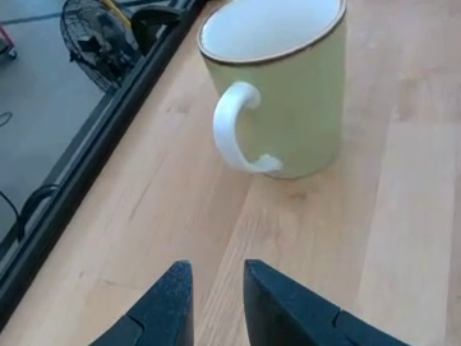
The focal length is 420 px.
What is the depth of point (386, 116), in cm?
33.2
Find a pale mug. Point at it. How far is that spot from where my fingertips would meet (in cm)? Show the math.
Where the fingertips would meet: at (214, 273), depth ≈ 11.0 cm
Pale mug: at (282, 75), depth ≈ 24.5 cm
Forward = object depth − fingertip depth = 24.5 − 11.0 = 13.5 cm
Right of the fingertips ≈ 5.3 cm
Down from the fingertips ≈ -9.3 cm
Straight-line distance = √(forward² + right² + down²) = √(13.5² + 5.3² + (-9.3)²) = 17.2 cm
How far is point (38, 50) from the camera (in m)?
2.837
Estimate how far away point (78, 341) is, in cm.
30.3
